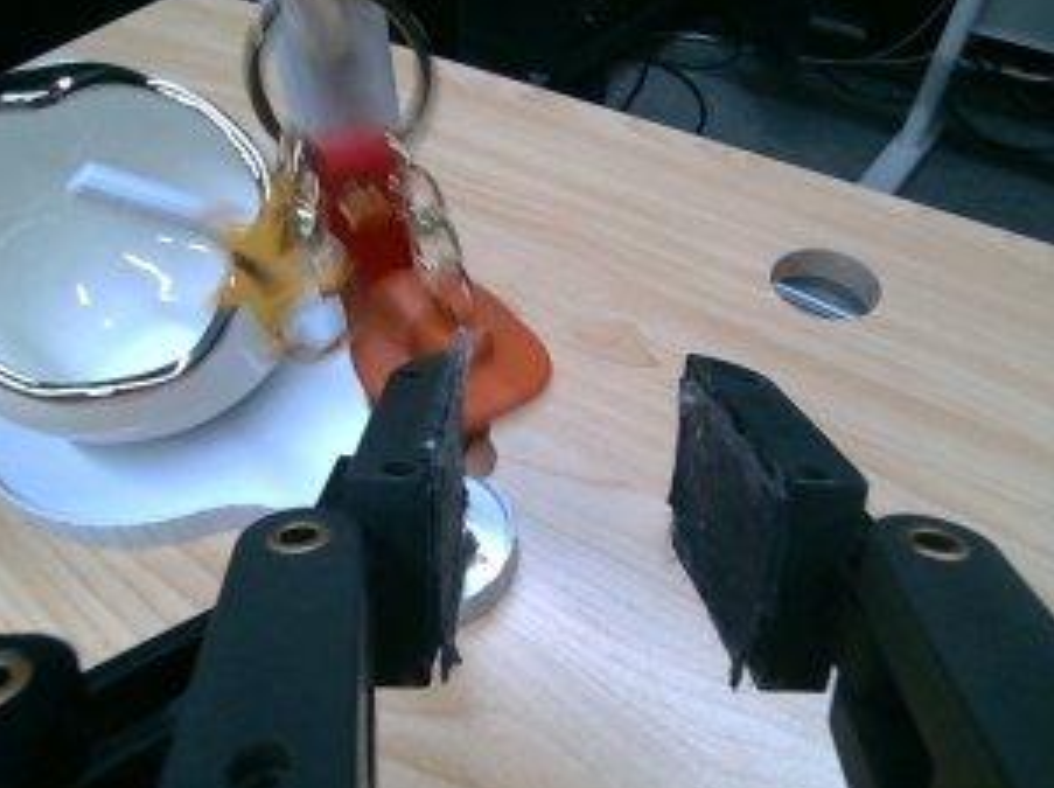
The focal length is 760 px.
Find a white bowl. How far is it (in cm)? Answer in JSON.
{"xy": [54, 285], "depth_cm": 29.8}
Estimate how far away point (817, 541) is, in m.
0.07
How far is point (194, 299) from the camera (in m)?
0.32
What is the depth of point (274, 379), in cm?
31.4
